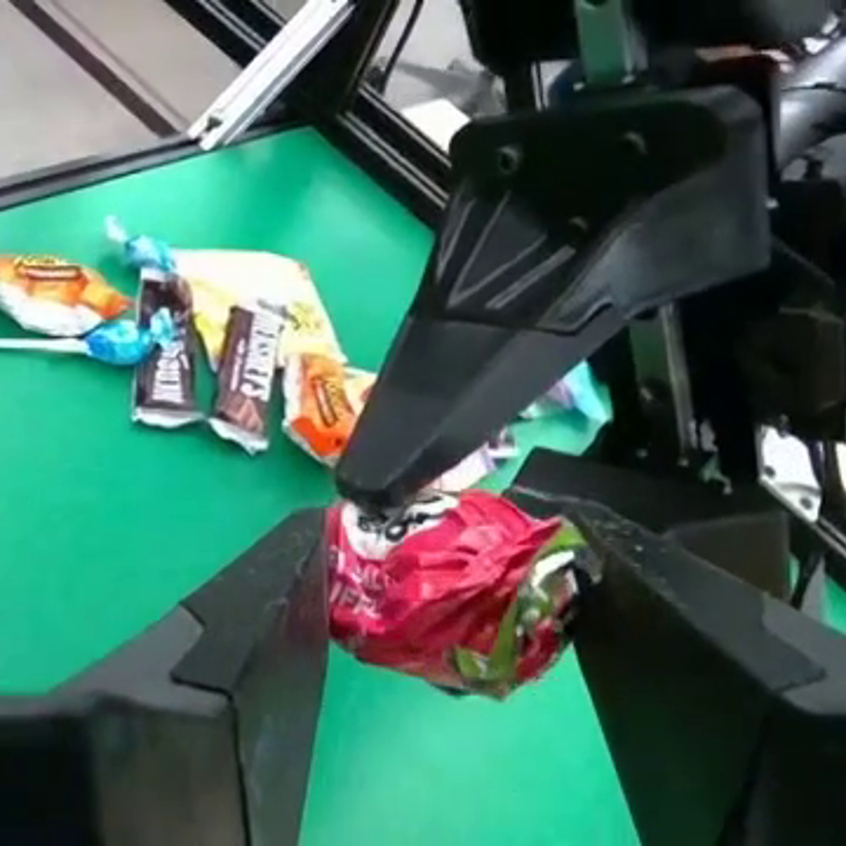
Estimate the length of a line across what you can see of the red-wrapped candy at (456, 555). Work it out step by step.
Real span ≈ 2.6 cm
Opposite edges: (415, 675), (479, 490)
Span in pixels = sqrt((479 - 415)^2 + (675 - 490)^2) = 196 px
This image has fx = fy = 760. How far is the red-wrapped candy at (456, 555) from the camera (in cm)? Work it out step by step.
Distance = focal length * real span / span in pixels = 760 * 2.6 / 196 = 10.1 cm
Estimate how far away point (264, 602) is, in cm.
7.4
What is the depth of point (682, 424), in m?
0.162
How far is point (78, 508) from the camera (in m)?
0.303
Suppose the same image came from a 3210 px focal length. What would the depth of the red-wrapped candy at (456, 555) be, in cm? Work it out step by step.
Distance = focal length * real span / span in pixels = 3210 * 2.6 / 196 = 42.6 cm
